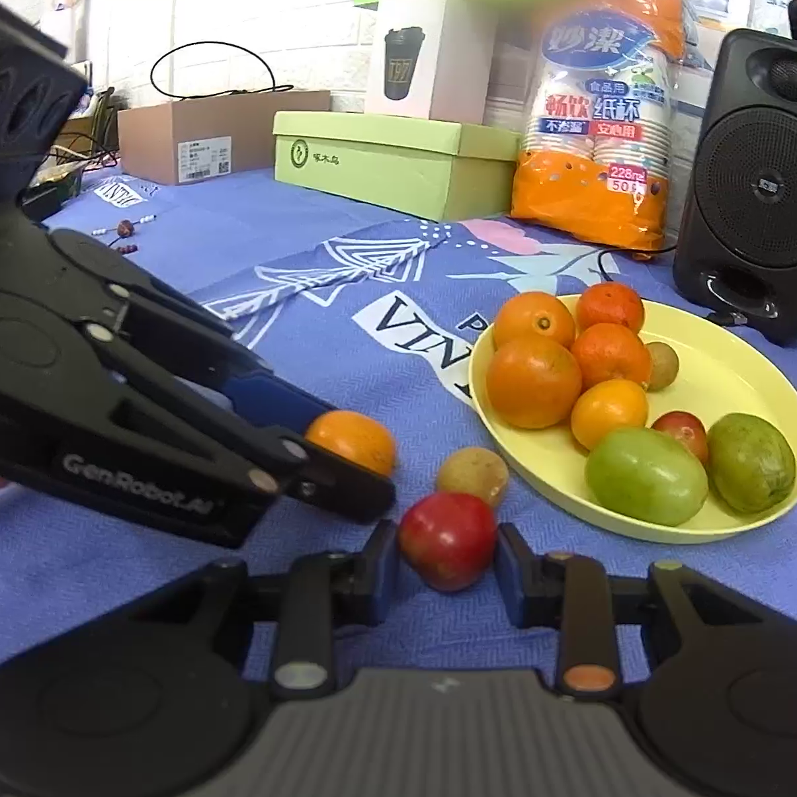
**To guard the black speaker against a sideways collision with the red fruit at (447, 534), on which side of the black speaker should a bumper go, right or left?**
left

**Pushing the red fruit at (447, 534) away from the black speaker: right or left, camera view?**
left

**In a depth map coloured red for near and blue for far, would the black speaker be redder than the green fruit at (642, 475)?**
no

**If the cardboard box at (201, 137) is the target, which direction of camera turn would correct the aim, right or left?**
left

**After exchanging the positions of the red fruit at (447, 534) and the black speaker, would the camera see the black speaker as the more distant of the two?**
no

